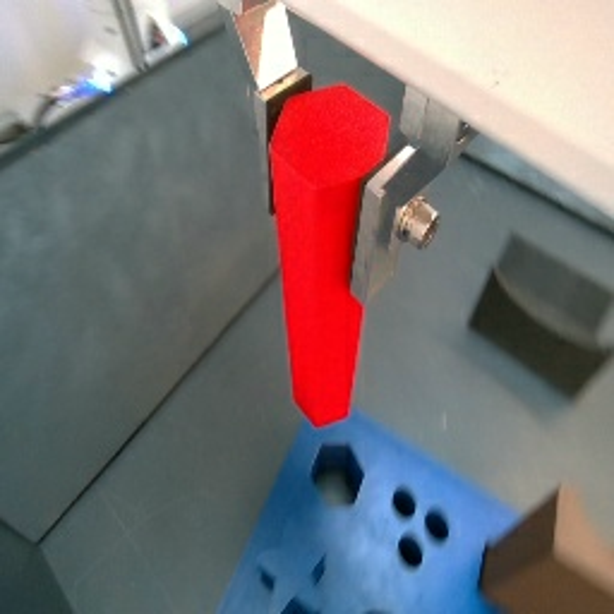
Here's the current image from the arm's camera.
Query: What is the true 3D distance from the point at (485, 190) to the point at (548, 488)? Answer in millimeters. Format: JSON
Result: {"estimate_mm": 327}
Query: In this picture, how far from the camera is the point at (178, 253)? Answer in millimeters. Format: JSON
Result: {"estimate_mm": 398}
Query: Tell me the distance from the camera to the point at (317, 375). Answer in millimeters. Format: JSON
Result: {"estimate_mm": 195}
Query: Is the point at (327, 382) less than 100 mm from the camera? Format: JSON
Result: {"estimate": false}
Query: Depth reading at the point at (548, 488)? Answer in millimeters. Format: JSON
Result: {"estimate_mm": 347}
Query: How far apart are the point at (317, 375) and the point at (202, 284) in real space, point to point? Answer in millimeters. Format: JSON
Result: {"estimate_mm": 252}
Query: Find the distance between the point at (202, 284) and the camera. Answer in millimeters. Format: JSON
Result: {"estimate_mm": 414}
